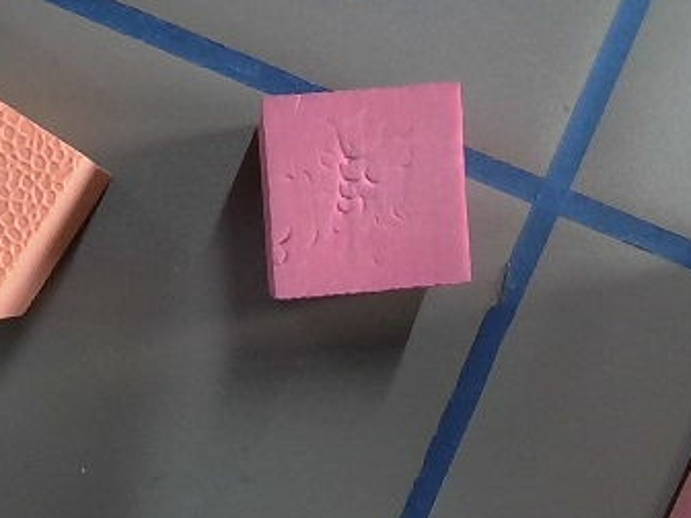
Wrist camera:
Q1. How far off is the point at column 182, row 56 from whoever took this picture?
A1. 34 centimetres

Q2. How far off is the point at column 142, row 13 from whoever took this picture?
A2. 34 centimetres

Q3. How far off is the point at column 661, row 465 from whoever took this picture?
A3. 36 centimetres

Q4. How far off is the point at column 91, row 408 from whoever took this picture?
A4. 34 centimetres

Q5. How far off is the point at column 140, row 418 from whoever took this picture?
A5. 34 centimetres

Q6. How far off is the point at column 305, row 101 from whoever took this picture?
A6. 29 centimetres

